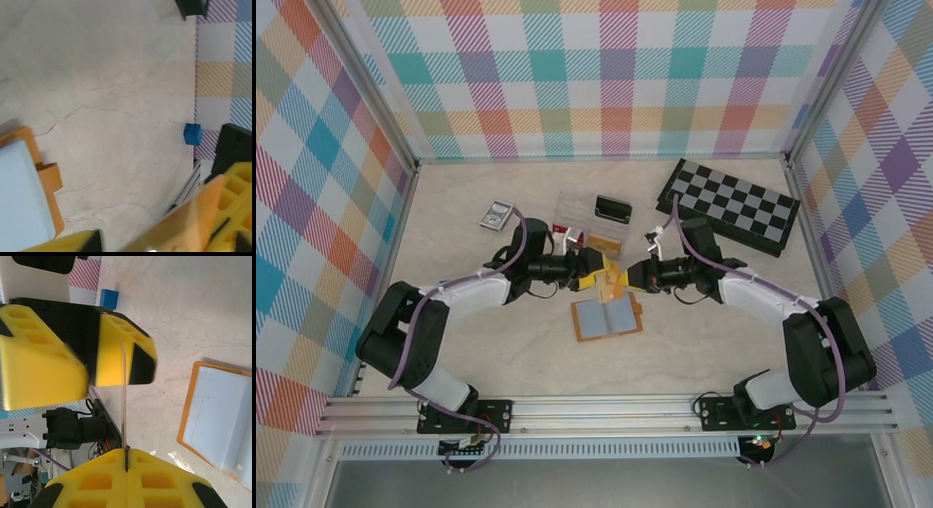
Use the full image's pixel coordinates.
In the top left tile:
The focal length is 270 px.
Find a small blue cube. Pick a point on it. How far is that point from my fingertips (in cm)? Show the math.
Where the fingertips would meet: pixel (168, 244), depth: about 9.3 cm
Small blue cube: pixel (192, 134), depth: about 57.4 cm
Forward = object depth - fingertip depth = 57.4 - 9.3 = 48.1 cm
Right of the fingertips: about 5.5 cm
Down from the fingertips: about -5.4 cm
Distance = sqrt(forward^2 + right^2 + down^2) = sqrt(48.1^2 + 5.5^2 + (-5.4)^2) = 48.7 cm
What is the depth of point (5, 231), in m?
0.180
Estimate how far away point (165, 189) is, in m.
0.510
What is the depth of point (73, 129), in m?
0.249
